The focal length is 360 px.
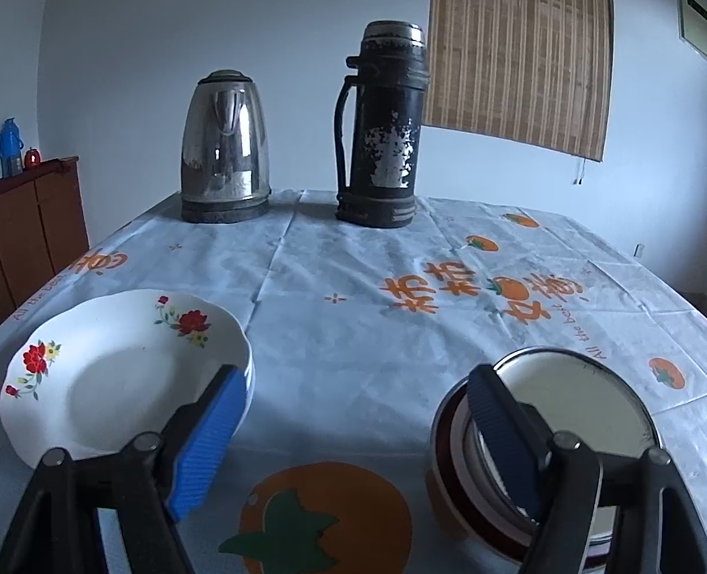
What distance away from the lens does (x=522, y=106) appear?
5.260 ft

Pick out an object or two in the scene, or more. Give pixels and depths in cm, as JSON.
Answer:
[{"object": "dark flask", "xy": [383, 125], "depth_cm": 48.2}, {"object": "flowered plates", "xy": [128, 373], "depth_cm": 20.6}, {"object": "bowls", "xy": [577, 402], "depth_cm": 15.3}, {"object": "tablecloth", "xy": [365, 275], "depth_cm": 40.4}, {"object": "kettle", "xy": [225, 148], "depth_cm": 49.5}]

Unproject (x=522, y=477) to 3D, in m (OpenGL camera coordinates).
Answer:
(0.042, -0.047, -0.071)

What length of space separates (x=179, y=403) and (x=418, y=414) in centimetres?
15.5

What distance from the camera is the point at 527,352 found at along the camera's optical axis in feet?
0.54

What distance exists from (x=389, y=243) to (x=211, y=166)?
303 mm

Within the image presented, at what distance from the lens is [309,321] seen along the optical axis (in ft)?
1.04

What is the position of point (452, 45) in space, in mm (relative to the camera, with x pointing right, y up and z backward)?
(514, 1253, -1475)

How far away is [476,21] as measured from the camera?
4.579 feet

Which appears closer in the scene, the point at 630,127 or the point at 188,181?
the point at 188,181

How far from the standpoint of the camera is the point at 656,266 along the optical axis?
2000 millimetres

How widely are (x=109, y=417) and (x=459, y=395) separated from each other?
0.20m

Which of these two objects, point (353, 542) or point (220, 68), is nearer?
point (353, 542)

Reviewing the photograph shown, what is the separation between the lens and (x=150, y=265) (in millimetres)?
384

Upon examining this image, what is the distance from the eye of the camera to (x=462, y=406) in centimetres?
14.8

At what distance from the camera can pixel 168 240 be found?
0.46 m

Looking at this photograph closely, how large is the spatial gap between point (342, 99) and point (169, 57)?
1677 millimetres

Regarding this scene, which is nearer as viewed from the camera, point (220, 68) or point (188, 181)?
point (188, 181)
